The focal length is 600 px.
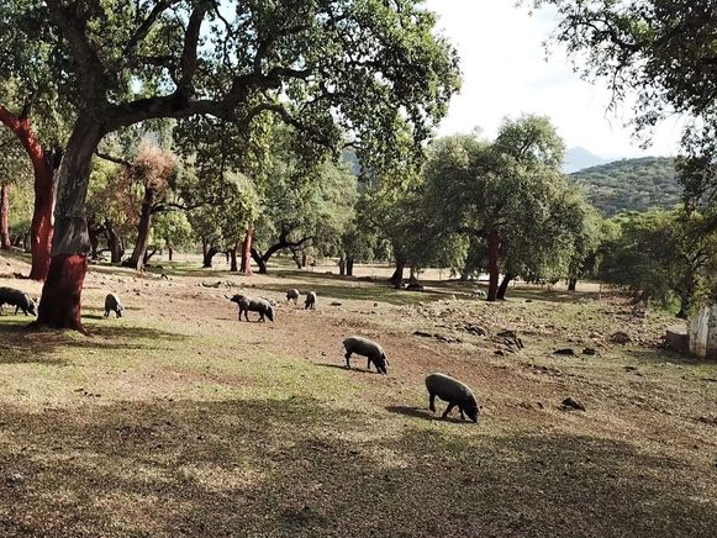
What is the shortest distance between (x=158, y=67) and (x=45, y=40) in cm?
437

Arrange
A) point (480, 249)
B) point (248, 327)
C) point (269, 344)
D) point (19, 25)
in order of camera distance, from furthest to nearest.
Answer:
point (480, 249) > point (248, 327) > point (269, 344) > point (19, 25)

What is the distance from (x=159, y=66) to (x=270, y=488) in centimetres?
1583

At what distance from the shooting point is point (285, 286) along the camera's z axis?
45.4 metres

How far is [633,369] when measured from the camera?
2230 centimetres

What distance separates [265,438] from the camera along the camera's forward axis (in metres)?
9.54

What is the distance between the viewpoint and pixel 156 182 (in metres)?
41.3

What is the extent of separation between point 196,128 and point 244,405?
40.8ft

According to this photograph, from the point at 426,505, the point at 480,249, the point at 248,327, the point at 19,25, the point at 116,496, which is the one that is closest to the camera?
the point at 116,496

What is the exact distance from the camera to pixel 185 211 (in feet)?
157

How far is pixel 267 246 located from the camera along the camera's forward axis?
61.8m

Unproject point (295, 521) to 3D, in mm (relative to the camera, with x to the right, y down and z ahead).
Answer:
(-721, 2871, 6805)

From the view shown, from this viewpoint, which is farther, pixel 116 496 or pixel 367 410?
pixel 367 410

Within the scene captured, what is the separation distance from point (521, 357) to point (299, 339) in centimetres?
834

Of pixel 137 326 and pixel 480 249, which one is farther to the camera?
pixel 480 249

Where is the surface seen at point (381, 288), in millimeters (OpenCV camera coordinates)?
(1955, 1645, 51879)

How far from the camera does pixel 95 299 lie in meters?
24.0

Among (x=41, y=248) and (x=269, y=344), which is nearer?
(x=269, y=344)

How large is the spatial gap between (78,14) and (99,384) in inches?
403

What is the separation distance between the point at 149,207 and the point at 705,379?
118ft

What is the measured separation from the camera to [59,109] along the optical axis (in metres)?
18.9

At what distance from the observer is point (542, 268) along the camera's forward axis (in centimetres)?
4527

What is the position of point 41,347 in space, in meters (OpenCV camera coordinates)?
(-7.39, 1.83, 13.52)
